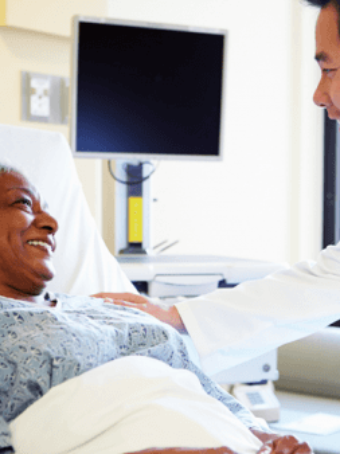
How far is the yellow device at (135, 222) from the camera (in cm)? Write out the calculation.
Edge pixels: (135, 196), (135, 243)
Physical span: about 16.6 cm
Span in pixels = 243 - 196 = 47 px
Focal length: about 660 px
Depth = focal length * physical span / span in pixels = 660 * 16.6 / 47 = 233.1 cm
